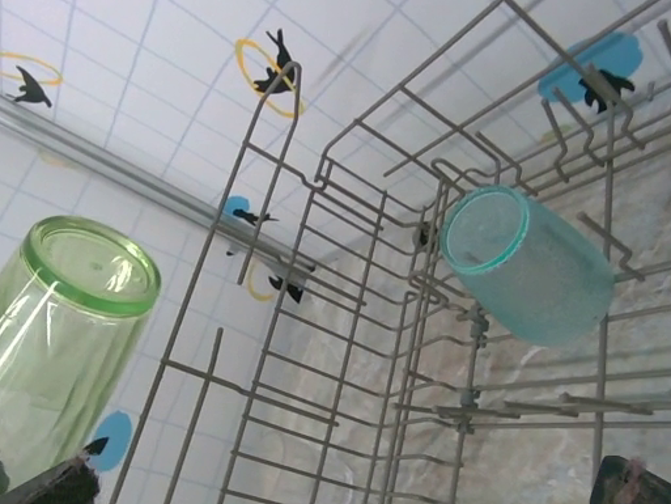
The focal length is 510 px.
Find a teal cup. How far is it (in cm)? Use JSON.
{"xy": [534, 267], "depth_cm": 27.5}
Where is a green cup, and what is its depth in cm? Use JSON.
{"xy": [33, 351], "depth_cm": 21.6}
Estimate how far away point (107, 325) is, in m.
0.219
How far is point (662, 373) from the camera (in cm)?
31.1
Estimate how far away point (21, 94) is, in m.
0.688
